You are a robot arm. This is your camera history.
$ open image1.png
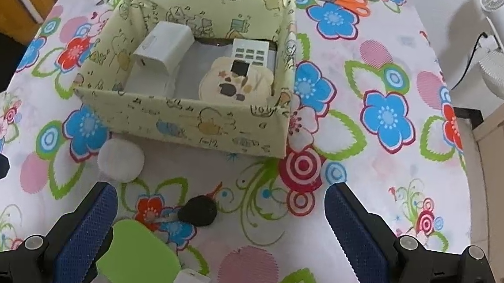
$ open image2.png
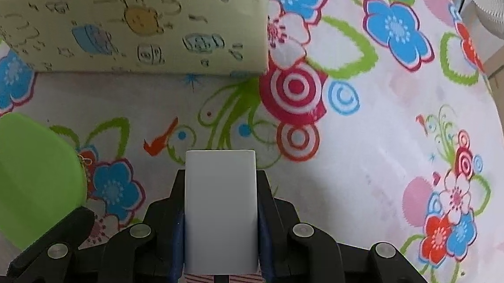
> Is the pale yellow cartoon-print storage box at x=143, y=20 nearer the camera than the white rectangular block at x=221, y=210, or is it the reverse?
white rectangular block
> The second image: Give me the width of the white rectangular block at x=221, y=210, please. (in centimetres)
2.5
